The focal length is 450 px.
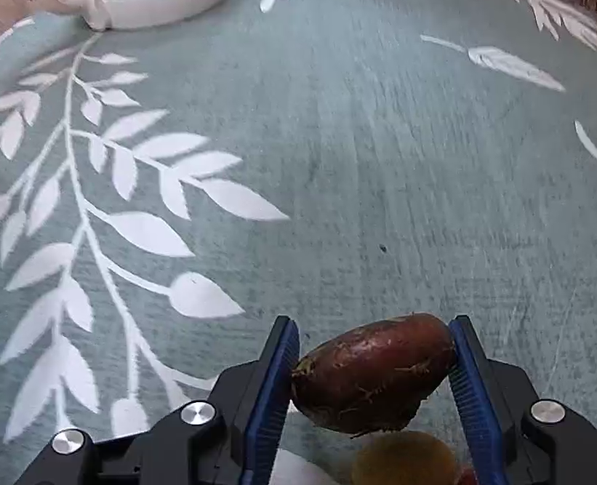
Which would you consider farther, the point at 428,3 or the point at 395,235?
the point at 428,3

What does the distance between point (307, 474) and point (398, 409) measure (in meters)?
0.049

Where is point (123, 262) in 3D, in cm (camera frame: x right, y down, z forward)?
(-7.3, 0.9, 17.5)

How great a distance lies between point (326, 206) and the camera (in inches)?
7.66

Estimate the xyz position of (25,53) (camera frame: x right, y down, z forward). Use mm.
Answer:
(-231, -146, 293)

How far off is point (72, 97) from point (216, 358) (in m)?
0.201

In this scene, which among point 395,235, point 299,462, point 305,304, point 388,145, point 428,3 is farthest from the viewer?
point 428,3

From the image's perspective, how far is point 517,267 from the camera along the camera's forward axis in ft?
0.568

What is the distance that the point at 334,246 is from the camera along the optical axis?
0.181 meters

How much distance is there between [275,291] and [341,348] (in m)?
0.075

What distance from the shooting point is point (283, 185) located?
0.202 metres

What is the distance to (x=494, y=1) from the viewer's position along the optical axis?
0.371 metres

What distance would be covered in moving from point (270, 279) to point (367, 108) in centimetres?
12.2

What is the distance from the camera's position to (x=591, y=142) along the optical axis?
0.227m

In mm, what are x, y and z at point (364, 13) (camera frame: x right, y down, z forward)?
(49, -186, 327)

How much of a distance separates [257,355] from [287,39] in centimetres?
23.1

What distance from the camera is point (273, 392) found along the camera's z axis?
91 millimetres

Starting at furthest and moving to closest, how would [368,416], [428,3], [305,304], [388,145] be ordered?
[428,3], [388,145], [305,304], [368,416]

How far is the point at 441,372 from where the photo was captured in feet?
0.322

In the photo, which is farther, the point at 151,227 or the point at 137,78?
the point at 137,78

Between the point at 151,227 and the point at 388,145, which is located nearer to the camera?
the point at 151,227

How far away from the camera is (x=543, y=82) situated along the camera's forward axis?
269mm

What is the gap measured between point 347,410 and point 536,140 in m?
0.206
